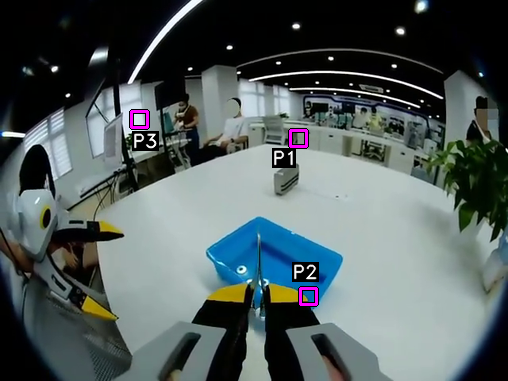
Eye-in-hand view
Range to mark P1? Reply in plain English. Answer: Mark P1 sits about 2.56m away.
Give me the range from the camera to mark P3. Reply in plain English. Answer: Around 3.05m.
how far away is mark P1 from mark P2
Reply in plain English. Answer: approx 2.70m
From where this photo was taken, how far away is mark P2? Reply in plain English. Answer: I'd estimate 0.21m.
